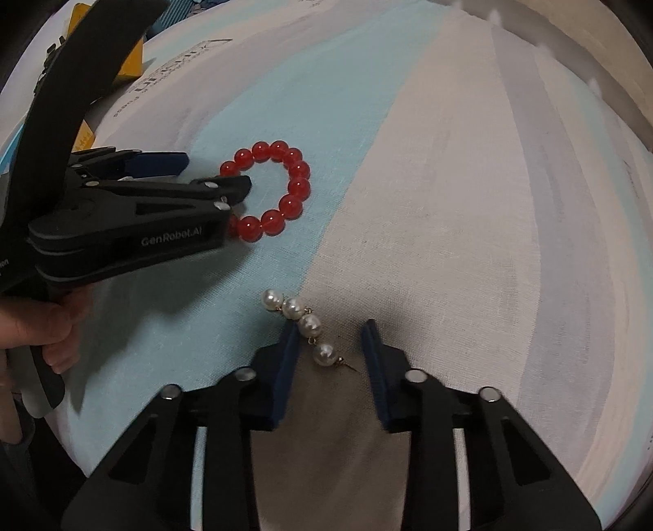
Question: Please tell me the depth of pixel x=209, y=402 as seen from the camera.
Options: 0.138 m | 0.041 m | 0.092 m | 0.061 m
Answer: 0.061 m

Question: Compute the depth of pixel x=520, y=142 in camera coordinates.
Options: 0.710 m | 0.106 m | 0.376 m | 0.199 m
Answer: 0.199 m

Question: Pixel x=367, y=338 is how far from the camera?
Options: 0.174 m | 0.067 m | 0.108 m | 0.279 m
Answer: 0.108 m

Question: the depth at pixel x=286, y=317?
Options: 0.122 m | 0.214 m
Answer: 0.122 m

